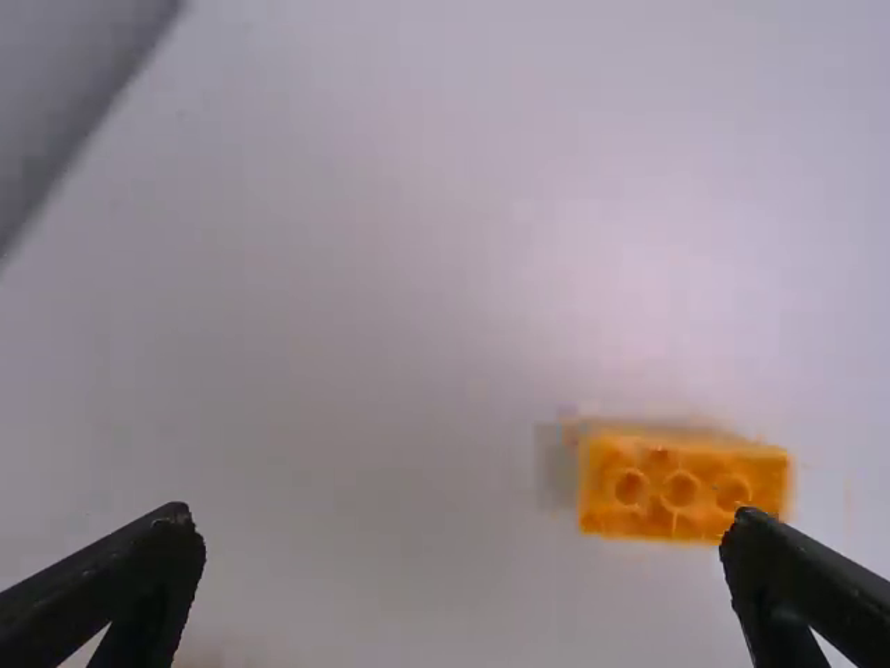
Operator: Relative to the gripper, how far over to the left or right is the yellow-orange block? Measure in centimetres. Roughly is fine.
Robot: right by 6
